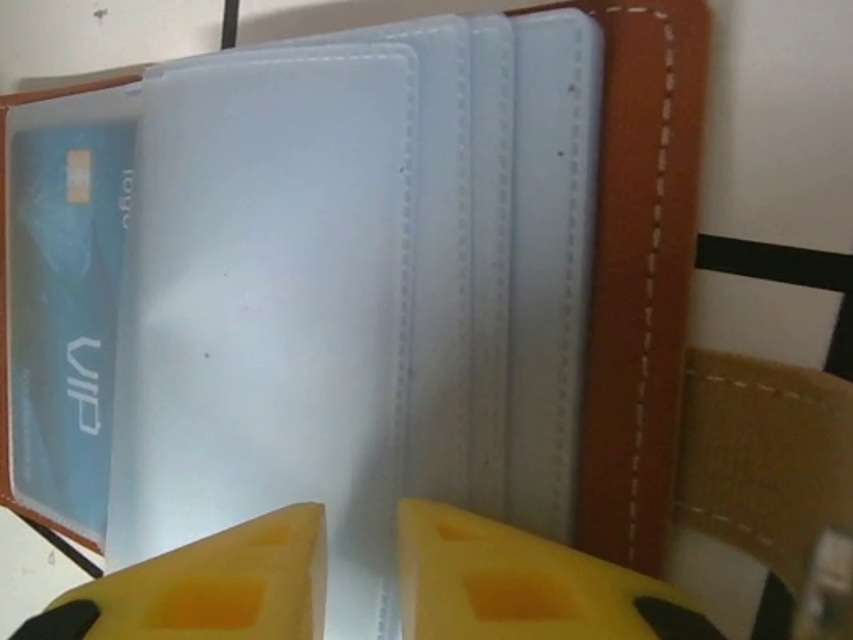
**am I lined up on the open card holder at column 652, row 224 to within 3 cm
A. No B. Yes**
A

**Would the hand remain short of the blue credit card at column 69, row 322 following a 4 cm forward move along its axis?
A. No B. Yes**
B

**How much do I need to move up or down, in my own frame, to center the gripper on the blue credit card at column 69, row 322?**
0.7 cm up

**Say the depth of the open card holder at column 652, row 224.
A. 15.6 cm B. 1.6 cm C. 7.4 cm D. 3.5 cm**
C

